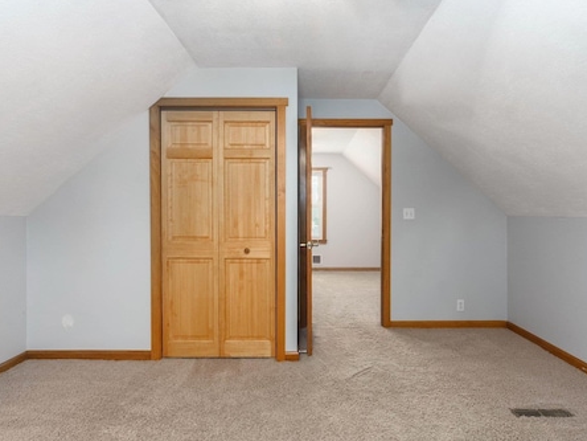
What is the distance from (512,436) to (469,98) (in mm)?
2108

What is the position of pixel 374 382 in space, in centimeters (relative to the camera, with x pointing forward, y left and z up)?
(297, -57, -113)

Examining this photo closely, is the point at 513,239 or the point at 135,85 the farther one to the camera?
the point at 513,239

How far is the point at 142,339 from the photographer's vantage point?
345 centimetres

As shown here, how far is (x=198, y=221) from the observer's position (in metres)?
3.47

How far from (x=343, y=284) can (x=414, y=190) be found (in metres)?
3.10

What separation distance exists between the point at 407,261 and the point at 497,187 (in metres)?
1.11

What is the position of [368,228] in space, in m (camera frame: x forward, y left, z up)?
(8.82, -1.54, -0.16)

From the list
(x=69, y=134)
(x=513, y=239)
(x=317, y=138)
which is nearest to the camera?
(x=69, y=134)

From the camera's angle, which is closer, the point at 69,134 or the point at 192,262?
the point at 69,134

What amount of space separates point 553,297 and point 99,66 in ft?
12.5

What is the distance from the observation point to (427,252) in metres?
4.38

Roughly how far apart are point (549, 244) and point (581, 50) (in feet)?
7.12

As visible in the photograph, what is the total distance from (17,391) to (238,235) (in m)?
1.84

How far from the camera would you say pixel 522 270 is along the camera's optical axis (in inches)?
159

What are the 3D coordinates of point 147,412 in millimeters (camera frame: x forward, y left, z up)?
(2525, 867, -1138)

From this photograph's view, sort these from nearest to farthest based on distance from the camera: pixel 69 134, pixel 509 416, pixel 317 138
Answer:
pixel 509 416 → pixel 69 134 → pixel 317 138

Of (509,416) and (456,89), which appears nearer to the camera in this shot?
(509,416)

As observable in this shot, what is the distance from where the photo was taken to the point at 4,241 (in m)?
3.24

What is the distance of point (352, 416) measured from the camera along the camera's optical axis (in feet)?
8.11

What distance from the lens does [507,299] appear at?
4.32 meters

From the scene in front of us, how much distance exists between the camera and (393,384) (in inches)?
115

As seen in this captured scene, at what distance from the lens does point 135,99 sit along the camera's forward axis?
10.4 feet
